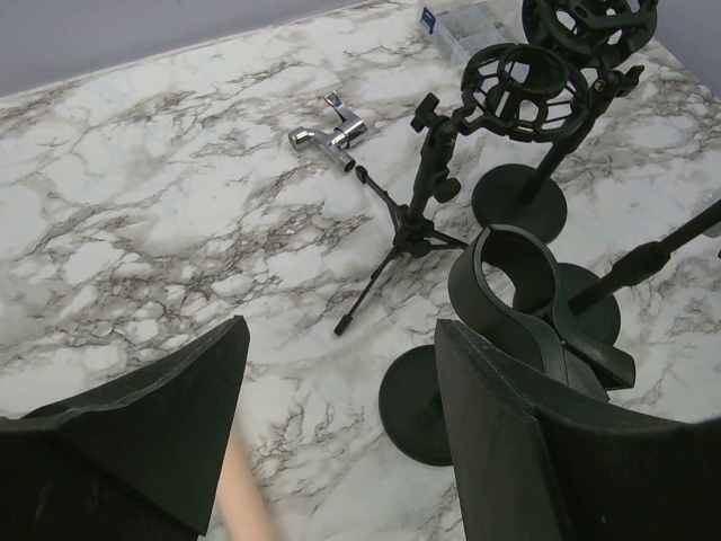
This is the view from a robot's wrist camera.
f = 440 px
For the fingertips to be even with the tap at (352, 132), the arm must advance 14.8 in.
